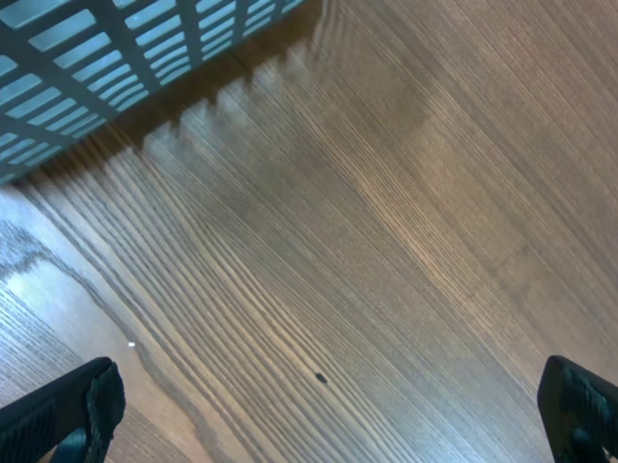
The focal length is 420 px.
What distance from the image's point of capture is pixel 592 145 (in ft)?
1.395

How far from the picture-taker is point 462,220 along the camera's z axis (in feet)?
1.327

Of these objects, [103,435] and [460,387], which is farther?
[460,387]

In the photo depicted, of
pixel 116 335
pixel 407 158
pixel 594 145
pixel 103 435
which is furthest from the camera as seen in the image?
pixel 594 145

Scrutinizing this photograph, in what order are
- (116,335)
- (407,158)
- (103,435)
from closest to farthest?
(103,435) → (116,335) → (407,158)

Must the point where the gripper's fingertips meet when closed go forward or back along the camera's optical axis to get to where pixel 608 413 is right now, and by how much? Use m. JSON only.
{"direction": "back", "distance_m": 0.026}

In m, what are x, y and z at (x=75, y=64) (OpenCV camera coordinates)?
(-0.111, -0.079, 0.204)

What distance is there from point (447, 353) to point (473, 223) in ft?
0.429

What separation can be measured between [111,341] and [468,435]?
347 mm

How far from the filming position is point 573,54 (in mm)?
421

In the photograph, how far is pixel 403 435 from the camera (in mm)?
397

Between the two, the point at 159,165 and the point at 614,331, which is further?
the point at 614,331

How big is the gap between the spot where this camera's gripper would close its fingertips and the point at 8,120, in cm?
21.8

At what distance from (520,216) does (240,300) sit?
28.9 cm

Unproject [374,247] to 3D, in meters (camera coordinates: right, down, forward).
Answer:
(0.062, 0.015, 0.391)

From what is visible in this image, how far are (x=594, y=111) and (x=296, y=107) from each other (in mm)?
317

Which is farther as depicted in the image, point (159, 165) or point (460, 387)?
point (460, 387)

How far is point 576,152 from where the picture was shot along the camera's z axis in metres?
0.422

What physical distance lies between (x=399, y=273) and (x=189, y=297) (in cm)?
19.2

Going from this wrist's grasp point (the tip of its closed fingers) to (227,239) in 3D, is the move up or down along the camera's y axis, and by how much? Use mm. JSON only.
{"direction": "up", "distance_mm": 27}

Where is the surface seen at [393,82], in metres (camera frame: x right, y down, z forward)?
(0.080, -0.141, 0.393)

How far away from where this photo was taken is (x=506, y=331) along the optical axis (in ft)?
1.353

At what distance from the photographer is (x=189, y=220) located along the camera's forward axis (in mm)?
368

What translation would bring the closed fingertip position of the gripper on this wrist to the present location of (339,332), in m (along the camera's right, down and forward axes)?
(0.024, 0.060, 0.292)

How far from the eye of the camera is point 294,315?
381 mm

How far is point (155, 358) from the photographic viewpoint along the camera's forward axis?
365 mm

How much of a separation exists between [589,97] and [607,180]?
91mm
